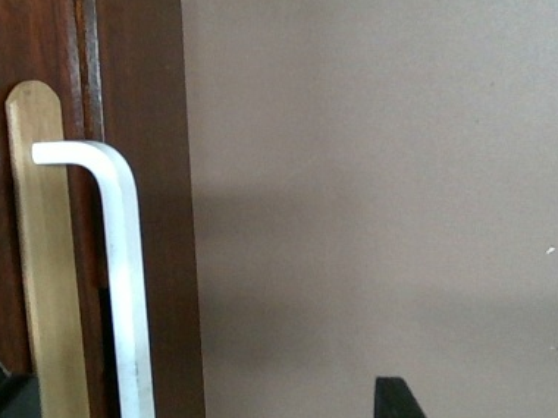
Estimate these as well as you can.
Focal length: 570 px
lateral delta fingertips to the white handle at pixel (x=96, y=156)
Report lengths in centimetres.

4 cm left

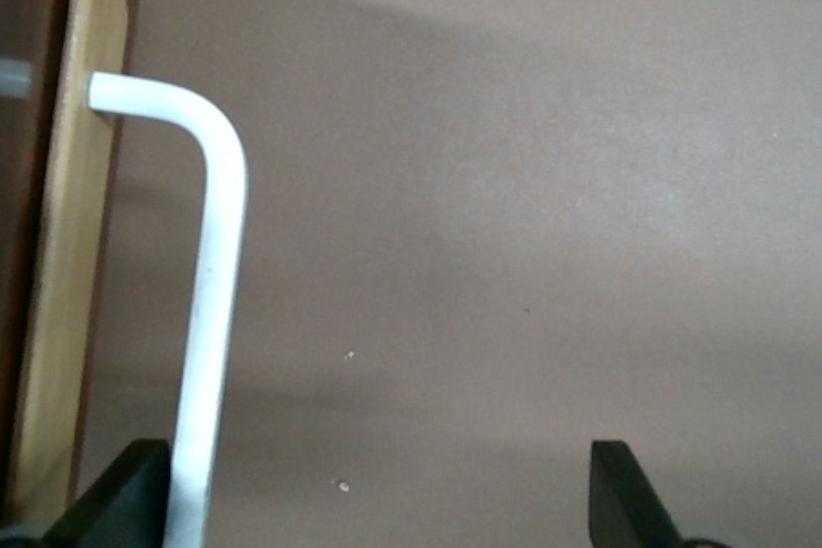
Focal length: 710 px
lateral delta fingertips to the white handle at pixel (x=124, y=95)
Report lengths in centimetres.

5 cm left

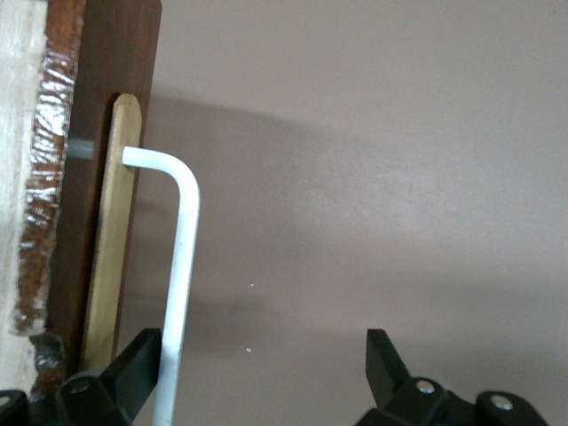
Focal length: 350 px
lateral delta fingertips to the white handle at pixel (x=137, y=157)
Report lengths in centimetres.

5 cm left

